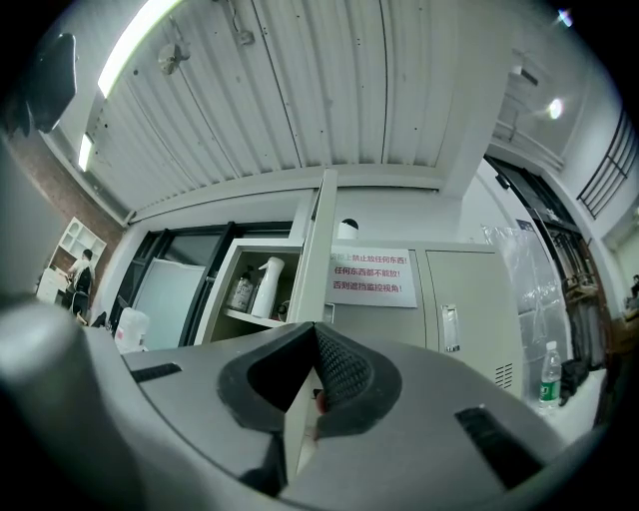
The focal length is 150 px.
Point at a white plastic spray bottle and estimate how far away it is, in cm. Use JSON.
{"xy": [267, 283], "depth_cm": 45.0}
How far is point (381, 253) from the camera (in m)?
0.37
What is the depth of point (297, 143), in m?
1.10
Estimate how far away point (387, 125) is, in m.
0.86
